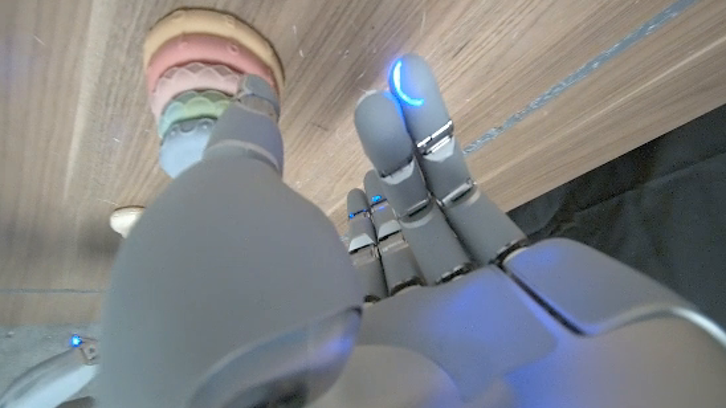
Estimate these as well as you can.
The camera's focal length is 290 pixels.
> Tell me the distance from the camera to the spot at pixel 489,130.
36 centimeters or so.
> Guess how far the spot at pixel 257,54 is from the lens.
Roughly 20 centimeters.
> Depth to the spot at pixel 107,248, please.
42 centimeters, roughly.
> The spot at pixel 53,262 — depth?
42 centimeters, roughly.
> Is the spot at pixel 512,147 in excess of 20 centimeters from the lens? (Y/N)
Y.
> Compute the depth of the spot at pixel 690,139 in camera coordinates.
The camera is 44 centimeters from the spot at pixel 690,139.
